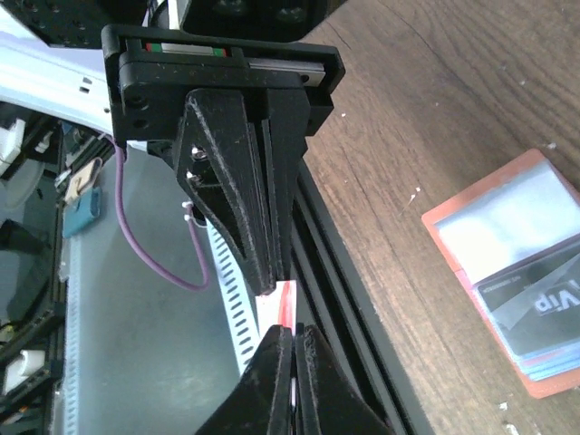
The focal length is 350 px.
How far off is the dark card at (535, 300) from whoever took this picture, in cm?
25.0
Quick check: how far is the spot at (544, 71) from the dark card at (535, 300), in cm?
20.1
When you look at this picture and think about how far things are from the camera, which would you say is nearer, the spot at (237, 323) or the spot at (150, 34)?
spot at (150, 34)
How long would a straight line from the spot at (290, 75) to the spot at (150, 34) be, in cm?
5.4
